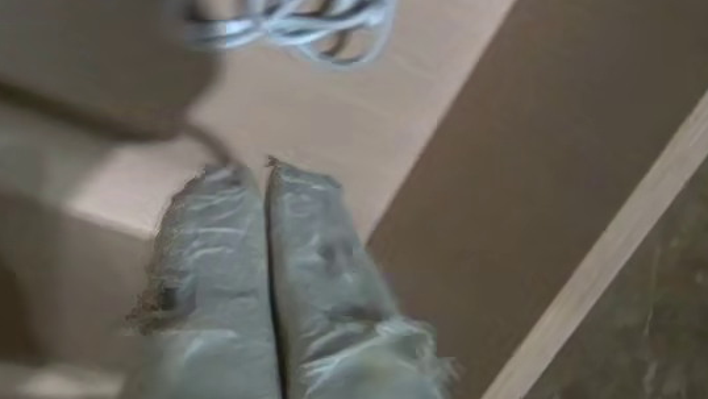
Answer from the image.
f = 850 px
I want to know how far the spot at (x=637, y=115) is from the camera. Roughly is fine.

approximately 34 cm

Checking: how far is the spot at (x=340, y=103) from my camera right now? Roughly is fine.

approximately 40 cm

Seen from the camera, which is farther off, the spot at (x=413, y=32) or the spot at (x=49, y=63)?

the spot at (x=413, y=32)

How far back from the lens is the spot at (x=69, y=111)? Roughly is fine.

approximately 35 cm

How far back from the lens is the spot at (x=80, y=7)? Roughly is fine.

approximately 33 cm

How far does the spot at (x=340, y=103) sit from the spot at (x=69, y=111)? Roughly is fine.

approximately 12 cm

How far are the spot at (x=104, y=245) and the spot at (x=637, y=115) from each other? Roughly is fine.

approximately 22 cm

